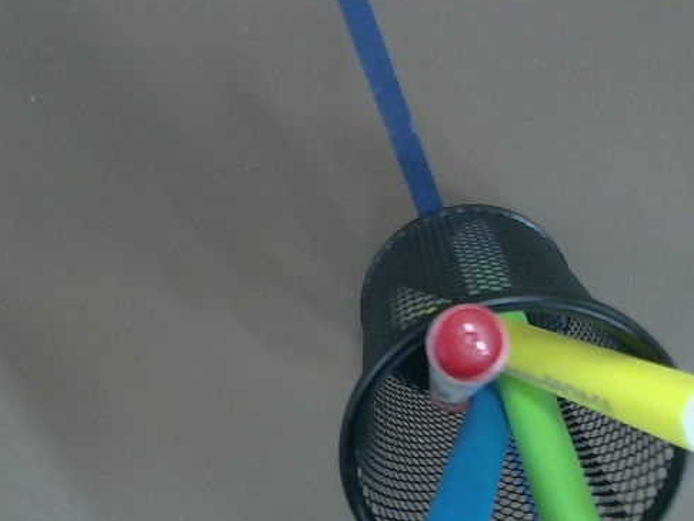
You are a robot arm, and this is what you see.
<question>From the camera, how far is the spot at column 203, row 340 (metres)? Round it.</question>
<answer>0.27</answer>
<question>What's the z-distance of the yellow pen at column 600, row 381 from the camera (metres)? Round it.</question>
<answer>0.16</answer>
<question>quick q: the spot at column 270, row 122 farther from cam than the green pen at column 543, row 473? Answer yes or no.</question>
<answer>Yes.</answer>
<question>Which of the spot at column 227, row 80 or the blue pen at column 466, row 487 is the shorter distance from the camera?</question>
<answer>blue pen at column 466, row 487</answer>
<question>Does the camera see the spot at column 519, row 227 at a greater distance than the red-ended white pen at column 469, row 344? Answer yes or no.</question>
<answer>Yes.</answer>
